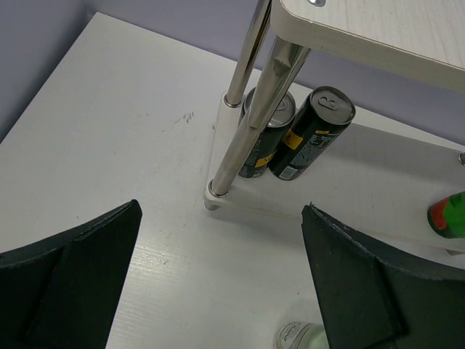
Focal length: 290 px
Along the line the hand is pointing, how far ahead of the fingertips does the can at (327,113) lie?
171 millimetres
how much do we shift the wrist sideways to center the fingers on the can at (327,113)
Right 108 millimetres
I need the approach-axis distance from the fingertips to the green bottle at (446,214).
154 millimetres
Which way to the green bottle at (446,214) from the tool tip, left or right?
Right
